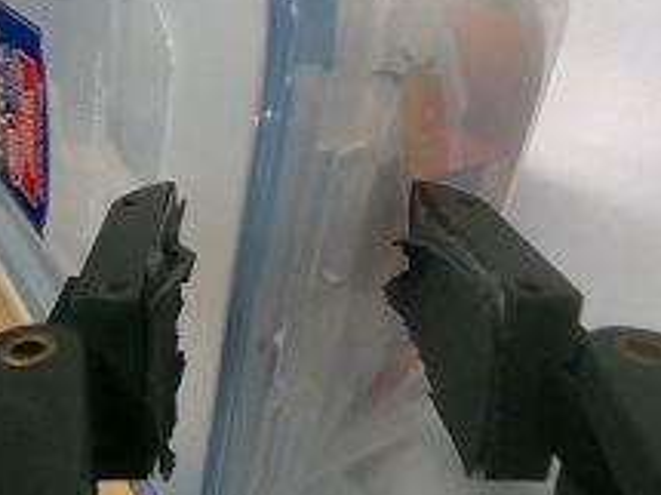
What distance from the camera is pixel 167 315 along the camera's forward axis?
7.9 centimetres

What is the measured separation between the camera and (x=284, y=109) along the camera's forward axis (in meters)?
0.080

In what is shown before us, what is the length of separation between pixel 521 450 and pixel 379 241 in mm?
37

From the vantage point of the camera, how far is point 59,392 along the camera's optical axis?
6.0 cm

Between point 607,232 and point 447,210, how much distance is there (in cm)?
8.6

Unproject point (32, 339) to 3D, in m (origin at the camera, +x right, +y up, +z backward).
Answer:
(-0.031, -0.010, -0.067)

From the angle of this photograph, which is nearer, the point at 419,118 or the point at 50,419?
the point at 50,419

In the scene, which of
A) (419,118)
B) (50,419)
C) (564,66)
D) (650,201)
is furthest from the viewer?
(564,66)

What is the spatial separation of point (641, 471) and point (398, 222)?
0.056 metres

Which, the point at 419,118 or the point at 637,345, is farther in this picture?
the point at 419,118

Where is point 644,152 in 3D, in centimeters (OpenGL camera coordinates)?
(7.4, 2.3, -16.9)

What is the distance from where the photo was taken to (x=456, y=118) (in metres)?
0.112

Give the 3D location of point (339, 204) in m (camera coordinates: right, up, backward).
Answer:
(0.001, 0.006, -0.092)

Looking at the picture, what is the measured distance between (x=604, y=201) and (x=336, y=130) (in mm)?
105

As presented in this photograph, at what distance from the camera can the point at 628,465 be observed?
0.063m

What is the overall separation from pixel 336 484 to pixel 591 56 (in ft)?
0.428

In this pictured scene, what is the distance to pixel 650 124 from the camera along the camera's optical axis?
17.1 cm

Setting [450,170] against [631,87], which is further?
[631,87]

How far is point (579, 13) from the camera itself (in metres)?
0.193

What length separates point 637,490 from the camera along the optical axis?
0.061 meters

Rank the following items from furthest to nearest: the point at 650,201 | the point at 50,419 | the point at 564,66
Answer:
the point at 564,66
the point at 650,201
the point at 50,419

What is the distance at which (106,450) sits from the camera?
0.076m
